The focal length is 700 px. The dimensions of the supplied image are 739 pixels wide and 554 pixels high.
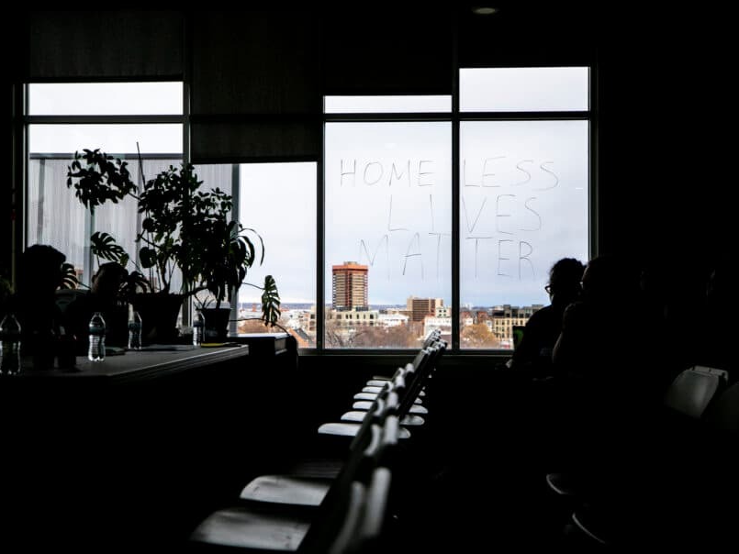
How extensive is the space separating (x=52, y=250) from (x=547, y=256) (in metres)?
4.47

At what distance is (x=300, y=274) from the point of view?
6215 mm

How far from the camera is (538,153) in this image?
19.9ft

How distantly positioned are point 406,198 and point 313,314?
51.5 inches

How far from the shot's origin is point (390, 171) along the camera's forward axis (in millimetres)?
6164

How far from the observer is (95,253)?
5.79 metres

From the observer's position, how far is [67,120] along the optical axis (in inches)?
249

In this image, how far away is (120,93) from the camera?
629 centimetres

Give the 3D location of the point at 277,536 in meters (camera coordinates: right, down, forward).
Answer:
(-0.24, 0.69, 1.86)

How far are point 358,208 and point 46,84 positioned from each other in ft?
9.76

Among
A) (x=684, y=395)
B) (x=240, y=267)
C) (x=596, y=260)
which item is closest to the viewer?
(x=684, y=395)

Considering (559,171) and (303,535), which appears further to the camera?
(559,171)

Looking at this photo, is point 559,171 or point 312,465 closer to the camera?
point 312,465

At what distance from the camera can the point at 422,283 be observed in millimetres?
6136

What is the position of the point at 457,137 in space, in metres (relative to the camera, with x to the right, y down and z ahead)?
(0.77, -1.22, 6.08)

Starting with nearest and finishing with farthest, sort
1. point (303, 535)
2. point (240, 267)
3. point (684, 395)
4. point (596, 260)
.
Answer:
1. point (303, 535)
2. point (684, 395)
3. point (596, 260)
4. point (240, 267)

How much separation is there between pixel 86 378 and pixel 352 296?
418 centimetres

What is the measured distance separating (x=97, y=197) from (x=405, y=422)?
9.66ft

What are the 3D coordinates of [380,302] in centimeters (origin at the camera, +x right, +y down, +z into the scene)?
(10, 22, 619)

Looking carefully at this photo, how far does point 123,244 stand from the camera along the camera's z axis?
629cm

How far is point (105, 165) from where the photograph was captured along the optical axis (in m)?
4.81

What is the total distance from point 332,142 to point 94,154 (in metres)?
2.09
